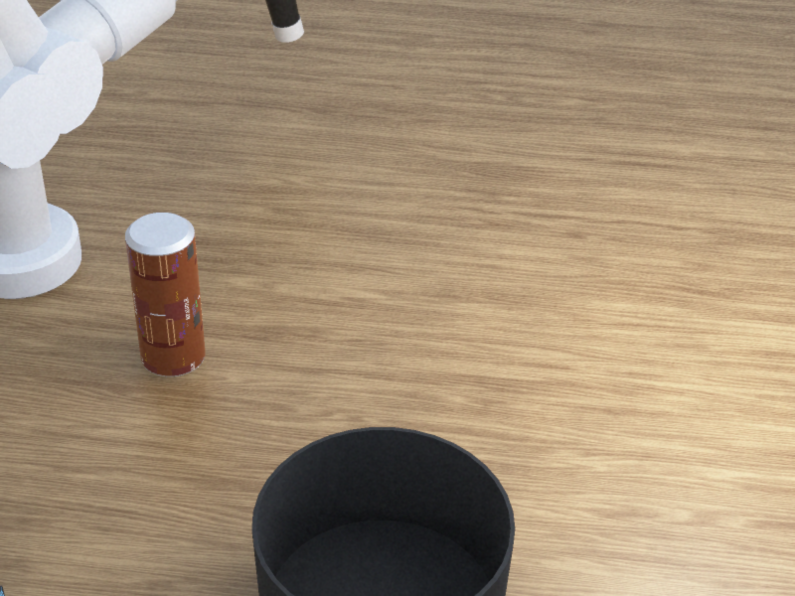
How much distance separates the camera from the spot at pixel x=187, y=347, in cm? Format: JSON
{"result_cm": 110.7}
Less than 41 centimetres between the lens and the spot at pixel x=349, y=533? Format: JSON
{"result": false}
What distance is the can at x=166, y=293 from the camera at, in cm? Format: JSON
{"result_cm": 106.4}
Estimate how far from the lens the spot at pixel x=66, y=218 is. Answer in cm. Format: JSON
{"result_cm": 123.1}
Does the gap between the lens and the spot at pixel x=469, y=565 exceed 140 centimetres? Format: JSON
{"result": false}
